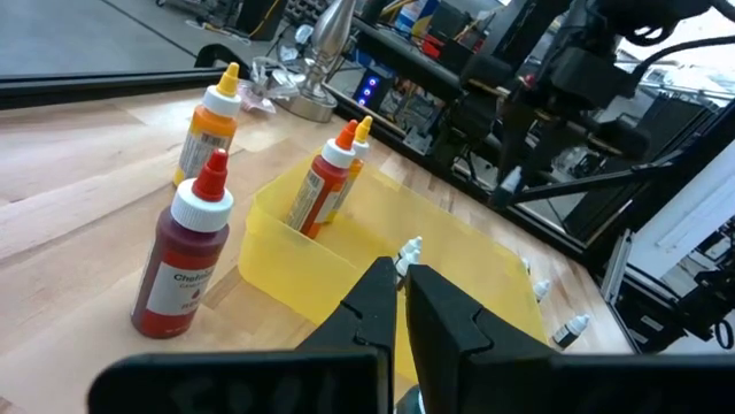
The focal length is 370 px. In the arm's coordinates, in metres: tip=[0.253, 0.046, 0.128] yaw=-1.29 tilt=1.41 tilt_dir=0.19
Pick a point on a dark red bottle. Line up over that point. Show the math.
Dark red bottle: at (184, 258)
Going straight down, the gripper lands: below the picture
Gap right in the picture ≈ -0.074 m
Gap up in the picture ≈ 0.069 m
Picture right, in the arm's axes = (cos(yaw), sin(yaw)) = (cos(-1.29), sin(-1.29)) = (0.277, -0.961)
Picture up, in the arm's axes = (-sin(yaw), cos(yaw)) = (0.961, 0.277)
Move = gap right × picture right + gap up × picture up = -0.074 × (0.277, -0.961) + 0.069 × (0.961, 0.277) = (0.046, 0.090) m
New position = tip + move = (0.253, 0.046) + (0.046, 0.090) = (0.299, 0.136) m
Length of the move = √(0.046² + 0.090²) = 0.101 m
Lined up before the move (within 0.02 m)? 0.101 ≥ 0.02, so no
